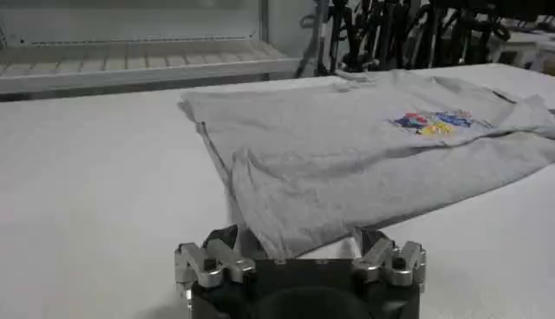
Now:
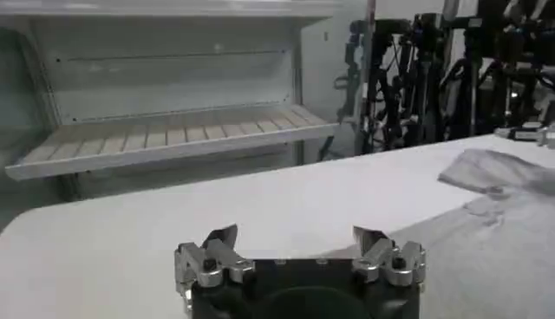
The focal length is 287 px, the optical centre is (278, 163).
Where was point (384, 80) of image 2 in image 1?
[349, 20]
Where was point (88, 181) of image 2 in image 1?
hidden
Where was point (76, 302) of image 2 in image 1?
[36, 162]
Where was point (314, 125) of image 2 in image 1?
[279, 58]
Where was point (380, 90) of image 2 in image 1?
[344, 29]
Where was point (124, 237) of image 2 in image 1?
[80, 124]
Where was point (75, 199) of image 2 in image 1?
hidden
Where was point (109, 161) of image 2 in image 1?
[66, 82]
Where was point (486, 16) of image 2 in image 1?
out of view
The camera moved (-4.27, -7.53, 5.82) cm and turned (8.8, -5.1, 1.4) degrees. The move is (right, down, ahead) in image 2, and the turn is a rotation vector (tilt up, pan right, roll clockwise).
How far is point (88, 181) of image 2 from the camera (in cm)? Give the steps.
Match in image 1: hidden, so can't triangulate
Estimated depth ≈ 106.0 cm
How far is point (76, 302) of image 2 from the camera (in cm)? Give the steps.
Match in image 1: (36, 162)
Lens distortion: small
With the camera's turn undone = (36, 162) rotated by (-8.8, 5.1, -1.4) degrees = (75, 210)
Shift in y = 210 - 302 = -92 px
Pixels from centre = 210 - 163 = 47 px
Depth = (focal length × move down - pixels from centre × move ahead) / shift = (287 × (-7.53) - 47 × 5.82) / (-92) = (-2161.11 - 273.54) / (-92) = -2434.65 / (-92) = 26.5 cm
